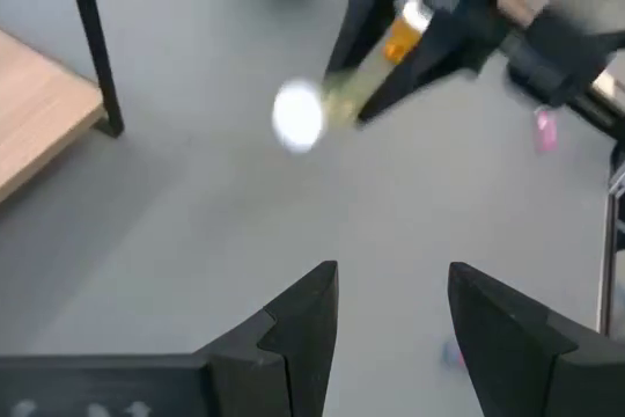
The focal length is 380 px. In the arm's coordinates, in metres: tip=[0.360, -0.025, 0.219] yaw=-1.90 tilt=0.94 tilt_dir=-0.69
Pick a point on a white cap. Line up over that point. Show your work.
White cap: at (300, 117)
Where the gripper would land: (253, 361)
Error right in the image ~ -0.025 m (measured parallel to the ground, though from here the point appears right of the landing spot)
Error up in the image ~ 0.078 m
Image right, in the arm's axes = (cos(yaw), sin(yaw)) = (cos(-1.90), sin(-1.90)) = (-0.323, -0.946)
Image up, in the arm's axes = (-sin(yaw), cos(yaw)) = (0.946, -0.323)
Move = error right * image right + error up * image up = -0.025 * (-0.323, -0.946) + 0.078 * (0.946, -0.323) = (0.082, -0.002) m
Target = tip + move = (0.360, -0.025) + (0.082, -0.002) = (0.442, -0.027) m
Length of the move = sqrt(0.082**2 + (-0.002)**2) = 0.082 m
Lined up already (within 0.02 m)? 0.082 >= 0.02, so no
